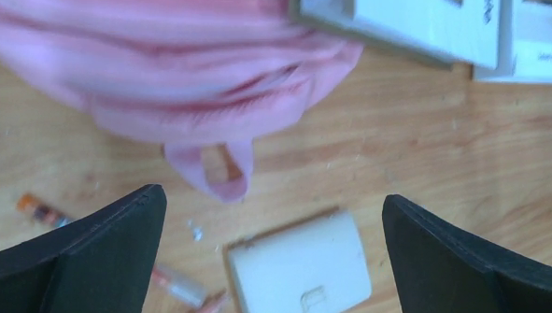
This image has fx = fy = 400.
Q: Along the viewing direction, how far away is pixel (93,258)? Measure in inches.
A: 3.7 inches
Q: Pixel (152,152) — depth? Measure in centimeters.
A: 28.4 centimeters
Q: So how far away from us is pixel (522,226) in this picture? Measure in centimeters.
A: 44.0 centimeters
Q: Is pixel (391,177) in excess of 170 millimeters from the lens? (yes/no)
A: yes
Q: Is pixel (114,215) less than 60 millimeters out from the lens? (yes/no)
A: no
